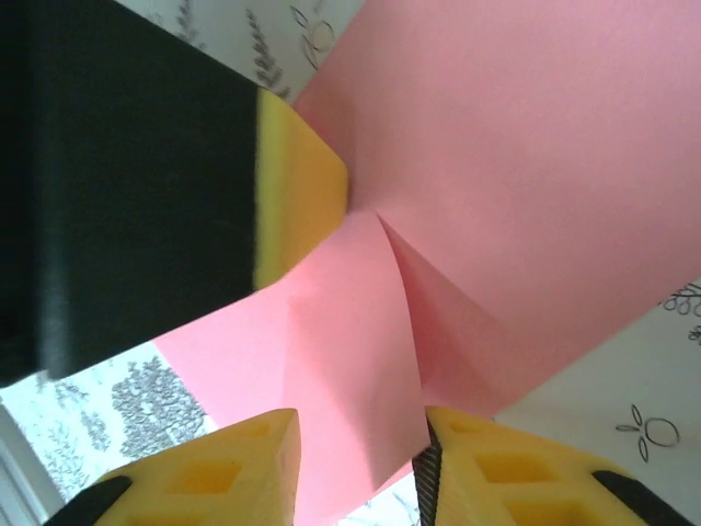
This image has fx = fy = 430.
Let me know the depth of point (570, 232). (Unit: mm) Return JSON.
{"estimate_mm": 89}

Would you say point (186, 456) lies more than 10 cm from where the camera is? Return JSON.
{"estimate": false}

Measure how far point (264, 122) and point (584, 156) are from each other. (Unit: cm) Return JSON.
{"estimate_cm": 6}

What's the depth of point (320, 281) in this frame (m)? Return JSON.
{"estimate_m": 0.12}

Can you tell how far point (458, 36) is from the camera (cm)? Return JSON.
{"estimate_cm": 10}

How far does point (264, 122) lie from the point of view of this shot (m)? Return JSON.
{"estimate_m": 0.07}

